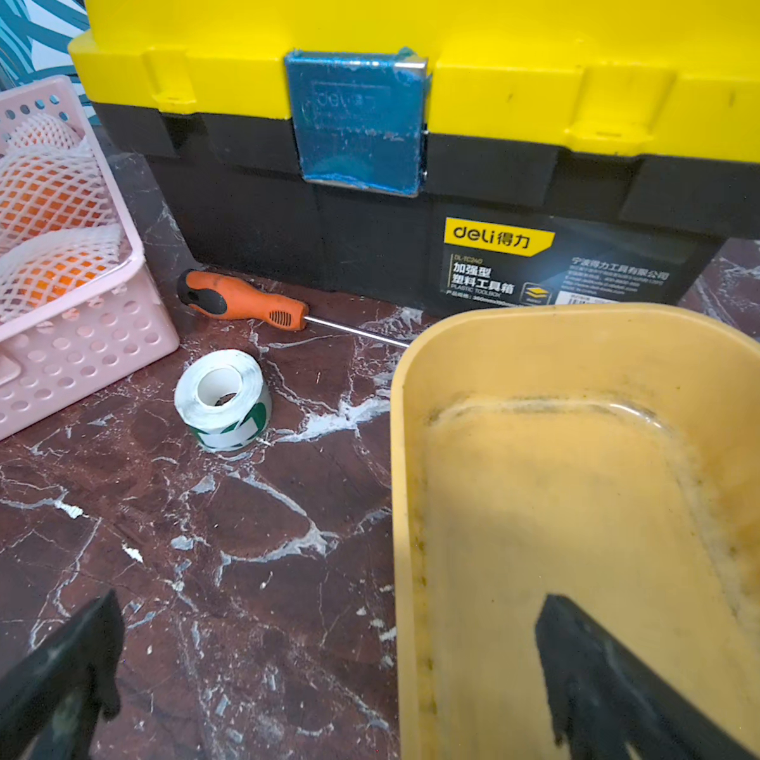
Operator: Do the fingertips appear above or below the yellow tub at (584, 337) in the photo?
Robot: below
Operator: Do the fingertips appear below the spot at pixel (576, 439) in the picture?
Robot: yes
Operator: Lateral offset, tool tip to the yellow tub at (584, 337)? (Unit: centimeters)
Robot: 13.0 right
